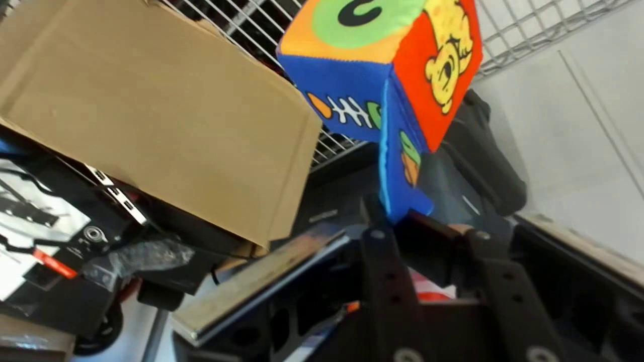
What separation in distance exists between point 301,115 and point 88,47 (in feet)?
0.85

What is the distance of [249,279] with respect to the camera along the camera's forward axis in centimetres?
10.1

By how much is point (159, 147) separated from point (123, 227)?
0.11 m

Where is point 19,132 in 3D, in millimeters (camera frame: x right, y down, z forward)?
(-266, -43, 325)

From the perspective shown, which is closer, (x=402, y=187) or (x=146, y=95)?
(x=402, y=187)

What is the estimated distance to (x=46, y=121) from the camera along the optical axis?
13.25 inches

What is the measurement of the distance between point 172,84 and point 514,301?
0.42m

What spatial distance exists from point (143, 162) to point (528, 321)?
15.06 inches

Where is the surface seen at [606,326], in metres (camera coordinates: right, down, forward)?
(0.074, 0.037, 0.095)

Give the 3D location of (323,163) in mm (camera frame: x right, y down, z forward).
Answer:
(4, -31, 644)

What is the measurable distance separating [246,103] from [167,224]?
17.7 cm

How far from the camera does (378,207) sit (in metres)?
0.15

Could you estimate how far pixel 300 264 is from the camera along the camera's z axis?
11.0 centimetres

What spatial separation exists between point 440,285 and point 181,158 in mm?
345

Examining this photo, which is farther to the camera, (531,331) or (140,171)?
(140,171)

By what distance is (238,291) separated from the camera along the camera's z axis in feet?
0.31

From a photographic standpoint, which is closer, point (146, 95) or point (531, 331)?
point (531, 331)

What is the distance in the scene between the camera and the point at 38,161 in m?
0.36

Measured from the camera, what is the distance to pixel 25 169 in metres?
0.35

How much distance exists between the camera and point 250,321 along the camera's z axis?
0.09m

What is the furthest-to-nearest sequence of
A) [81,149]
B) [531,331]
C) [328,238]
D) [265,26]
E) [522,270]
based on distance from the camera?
1. [265,26]
2. [81,149]
3. [328,238]
4. [522,270]
5. [531,331]

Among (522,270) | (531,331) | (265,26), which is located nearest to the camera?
(531,331)

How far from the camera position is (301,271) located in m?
0.11
